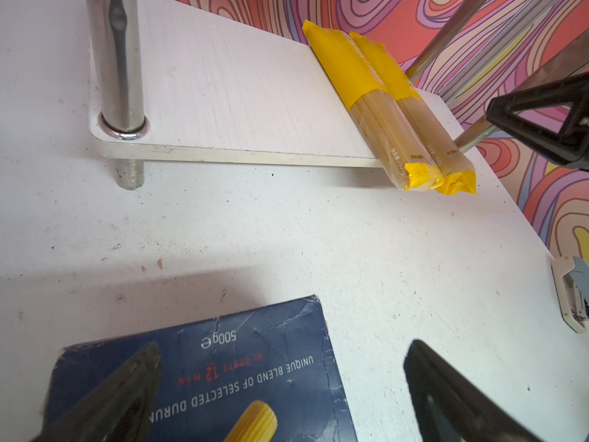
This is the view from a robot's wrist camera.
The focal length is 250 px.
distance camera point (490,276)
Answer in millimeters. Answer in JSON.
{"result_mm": 433}

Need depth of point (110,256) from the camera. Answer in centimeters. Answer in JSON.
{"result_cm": 18.6}

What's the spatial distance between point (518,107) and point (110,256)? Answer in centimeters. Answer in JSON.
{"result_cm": 39.4}

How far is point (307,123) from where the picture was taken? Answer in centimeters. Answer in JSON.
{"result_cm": 27.4}

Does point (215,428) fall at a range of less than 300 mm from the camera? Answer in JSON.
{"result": true}

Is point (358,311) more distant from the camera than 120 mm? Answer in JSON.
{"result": true}

